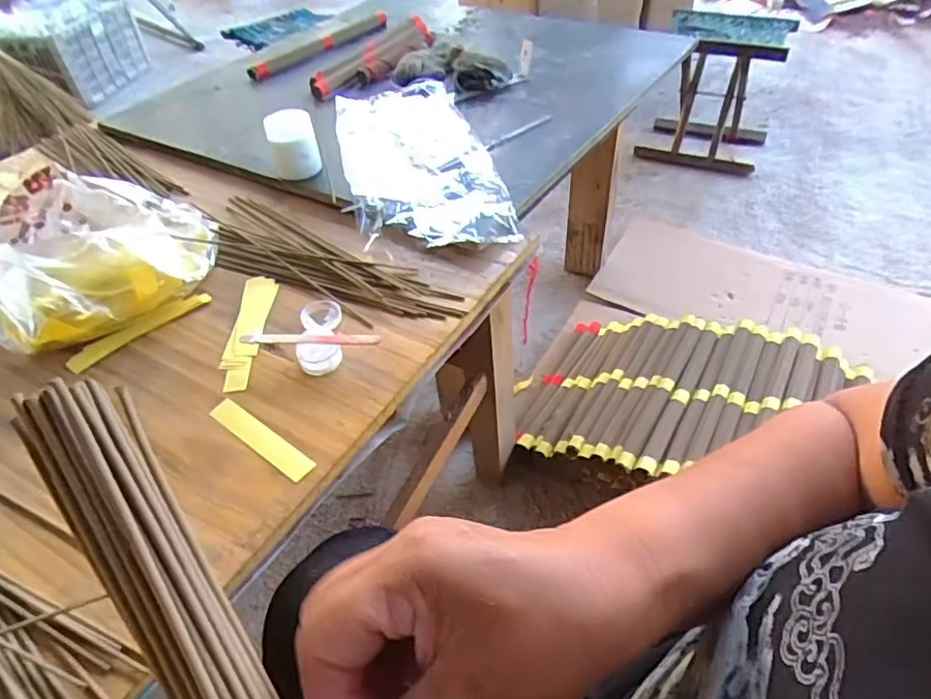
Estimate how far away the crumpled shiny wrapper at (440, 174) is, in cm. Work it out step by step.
Endpoints: (336, 96), (521, 239)
Actual size ≈ 29.7 cm
Apparent size = √((521 − 336)² + (239 − 96)²) = 234 px
Focal length ≈ 600 px
Distance = focal length × actual size / apparent size = 600 × 29.7 / 234 = 76.2 cm
